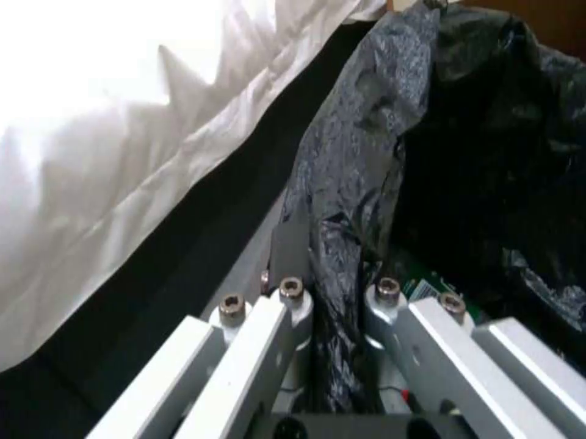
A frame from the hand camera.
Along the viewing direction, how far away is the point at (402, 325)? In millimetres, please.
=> 88 mm or so.
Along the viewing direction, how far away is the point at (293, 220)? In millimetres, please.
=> 124 mm or so.
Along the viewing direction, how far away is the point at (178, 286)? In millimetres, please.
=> 335 mm or so.
